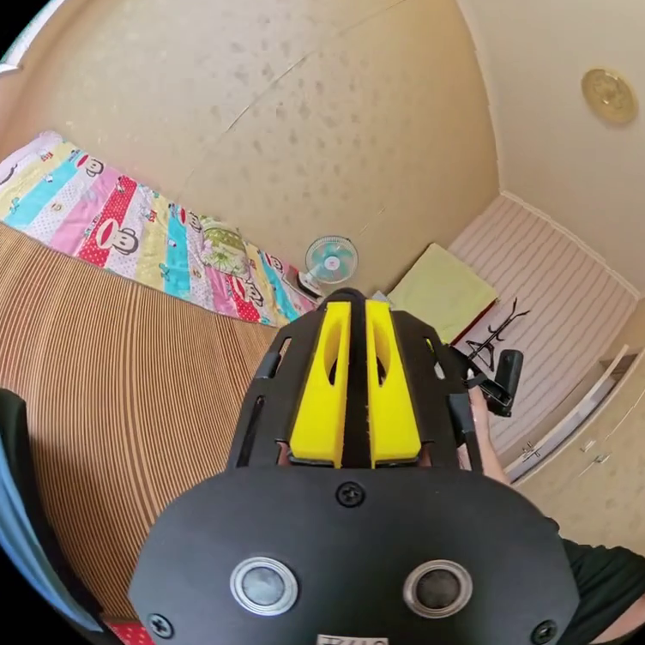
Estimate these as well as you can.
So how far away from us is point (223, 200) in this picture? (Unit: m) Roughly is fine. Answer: 1.35 meters
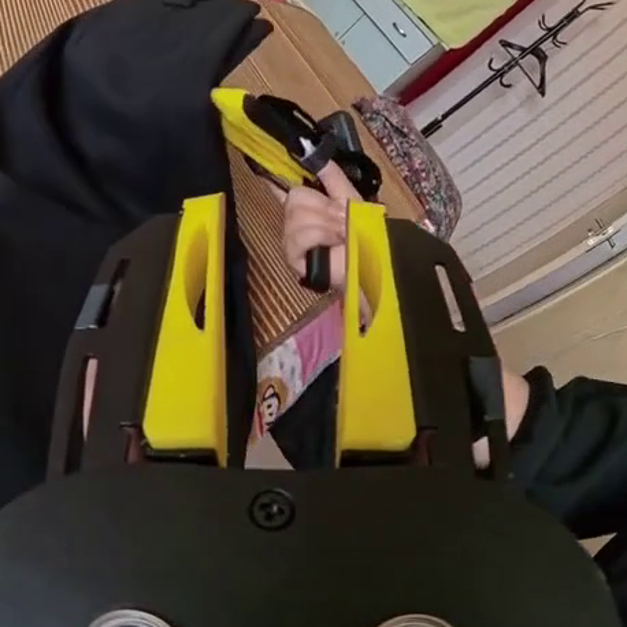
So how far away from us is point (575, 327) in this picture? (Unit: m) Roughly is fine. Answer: 1.38 meters
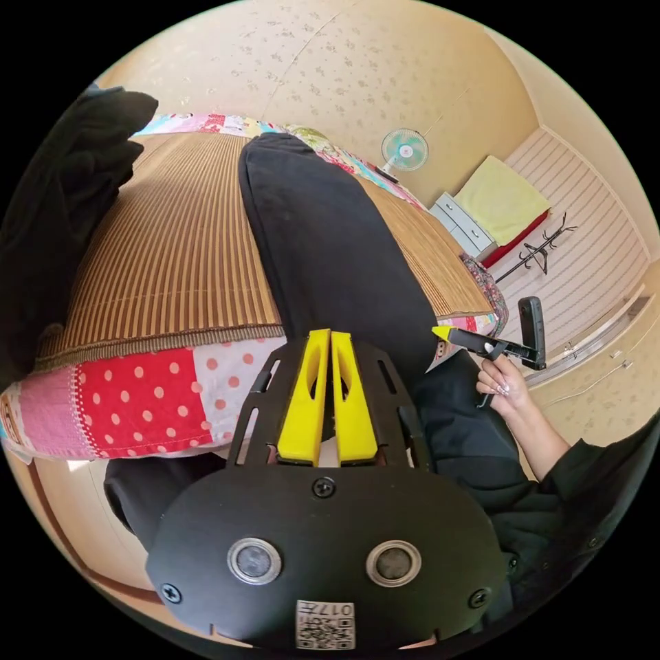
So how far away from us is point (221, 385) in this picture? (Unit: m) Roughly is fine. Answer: 0.14 meters
